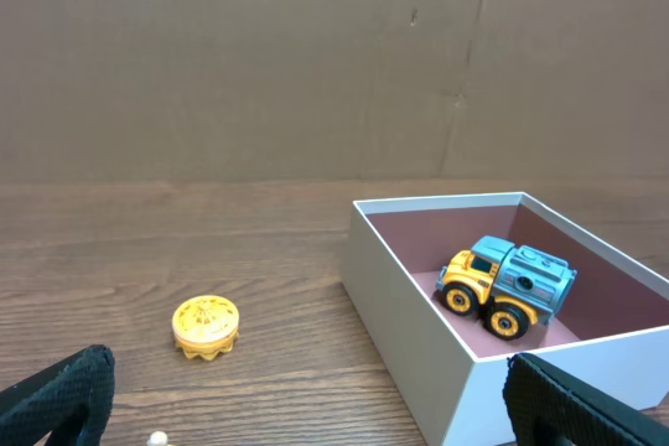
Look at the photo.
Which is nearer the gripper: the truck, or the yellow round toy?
The yellow round toy.
